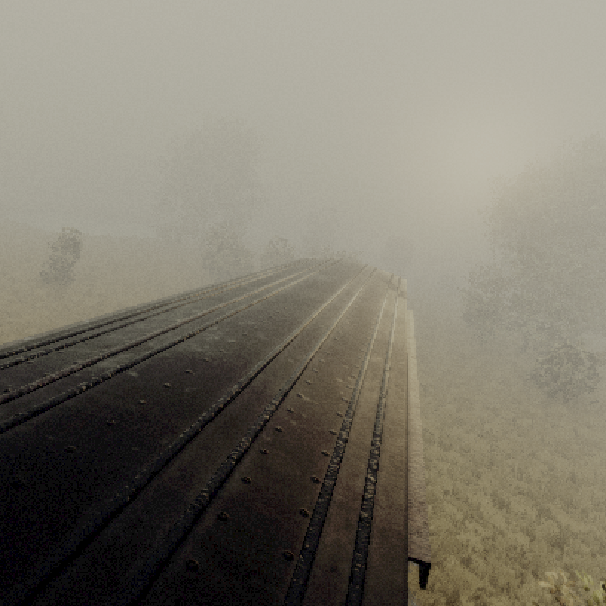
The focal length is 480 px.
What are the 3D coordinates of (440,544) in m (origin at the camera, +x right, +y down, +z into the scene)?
(3.04, 5.32, 11.42)

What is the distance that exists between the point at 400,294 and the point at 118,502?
32.8 feet

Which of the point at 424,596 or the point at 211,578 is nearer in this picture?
the point at 211,578

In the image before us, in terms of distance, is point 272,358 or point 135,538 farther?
point 272,358

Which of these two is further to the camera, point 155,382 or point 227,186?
point 227,186

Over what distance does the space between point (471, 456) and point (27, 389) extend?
15.5m

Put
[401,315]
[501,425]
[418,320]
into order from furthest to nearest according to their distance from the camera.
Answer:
[418,320]
[501,425]
[401,315]

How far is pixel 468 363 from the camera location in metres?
27.4

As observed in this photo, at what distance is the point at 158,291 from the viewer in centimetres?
2985

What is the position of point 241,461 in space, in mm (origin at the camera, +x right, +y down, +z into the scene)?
(-356, 887, 2803)

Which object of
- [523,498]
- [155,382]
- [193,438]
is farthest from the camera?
[523,498]

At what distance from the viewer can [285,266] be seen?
12.6 meters

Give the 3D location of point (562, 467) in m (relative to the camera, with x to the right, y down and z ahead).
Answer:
(8.39, 5.24, 16.54)

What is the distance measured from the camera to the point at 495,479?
14.7 meters

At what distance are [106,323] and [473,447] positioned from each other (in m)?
14.6

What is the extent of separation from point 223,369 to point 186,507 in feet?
5.62

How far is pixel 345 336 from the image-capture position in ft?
20.1

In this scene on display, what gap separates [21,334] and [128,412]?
17692 millimetres

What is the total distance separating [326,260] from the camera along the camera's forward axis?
1443cm

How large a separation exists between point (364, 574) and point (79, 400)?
190 cm

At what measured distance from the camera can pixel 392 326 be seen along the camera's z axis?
25.2ft

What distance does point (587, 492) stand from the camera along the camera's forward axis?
49.6ft

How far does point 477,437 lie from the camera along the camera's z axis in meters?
17.9
